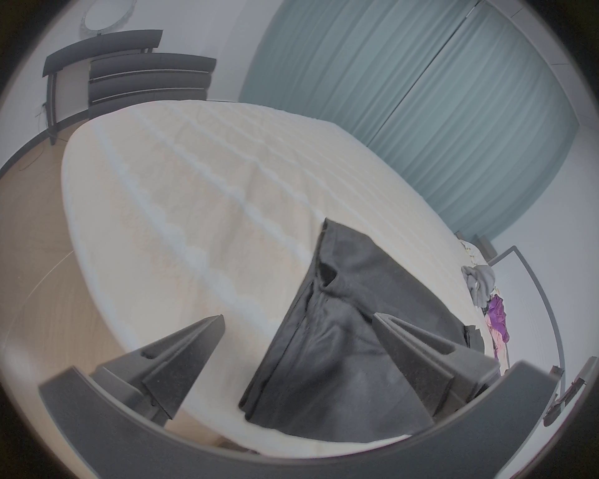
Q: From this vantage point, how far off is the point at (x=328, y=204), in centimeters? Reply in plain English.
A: Relative to the camera, the point at (x=328, y=204) sits at a depth of 24.8 centimeters.
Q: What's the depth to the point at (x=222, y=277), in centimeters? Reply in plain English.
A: From where the picture was taken, the point at (x=222, y=277) is about 11.3 centimeters away.
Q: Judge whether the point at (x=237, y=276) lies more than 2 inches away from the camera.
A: Yep
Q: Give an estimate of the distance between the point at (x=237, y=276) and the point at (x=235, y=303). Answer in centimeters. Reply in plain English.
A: A string stretched from the point at (x=237, y=276) to the point at (x=235, y=303) would measure 2.1 centimeters.
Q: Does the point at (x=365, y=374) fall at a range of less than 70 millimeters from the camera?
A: Nope
